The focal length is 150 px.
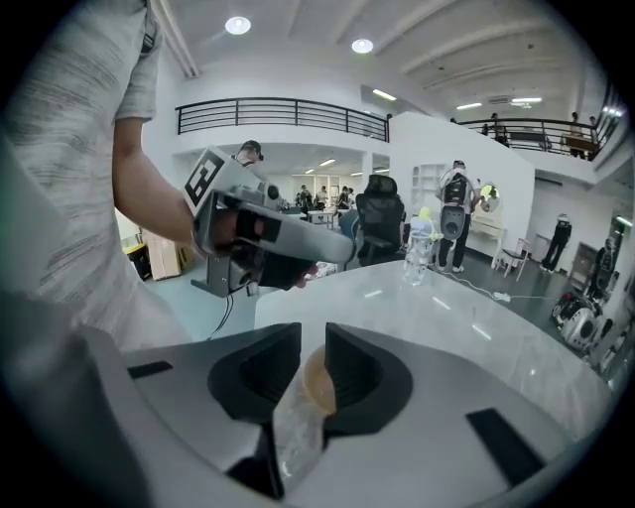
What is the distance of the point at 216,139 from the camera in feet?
8.709

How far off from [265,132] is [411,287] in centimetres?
417.7

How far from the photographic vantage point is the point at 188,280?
71.26 inches

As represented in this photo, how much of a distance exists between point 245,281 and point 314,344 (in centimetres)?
20.9

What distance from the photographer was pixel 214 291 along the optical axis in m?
0.143

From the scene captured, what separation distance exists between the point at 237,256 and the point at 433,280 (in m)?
0.594

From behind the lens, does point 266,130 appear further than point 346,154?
No

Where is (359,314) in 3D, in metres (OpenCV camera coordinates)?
(0.110, 0.158, 0.346)

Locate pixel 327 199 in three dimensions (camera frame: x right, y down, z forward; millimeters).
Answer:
(432, -1757, 5040)

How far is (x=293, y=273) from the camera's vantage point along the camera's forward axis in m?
0.167

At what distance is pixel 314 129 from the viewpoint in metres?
3.250

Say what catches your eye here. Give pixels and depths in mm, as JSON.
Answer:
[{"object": "bowl", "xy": [318, 382], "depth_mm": 191}]

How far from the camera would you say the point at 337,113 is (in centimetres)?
331.0

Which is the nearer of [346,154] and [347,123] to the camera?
[347,123]

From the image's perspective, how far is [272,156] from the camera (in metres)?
3.905

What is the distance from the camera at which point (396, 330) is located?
0.941ft

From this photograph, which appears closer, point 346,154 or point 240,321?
point 240,321

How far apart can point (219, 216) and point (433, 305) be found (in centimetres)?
50.9
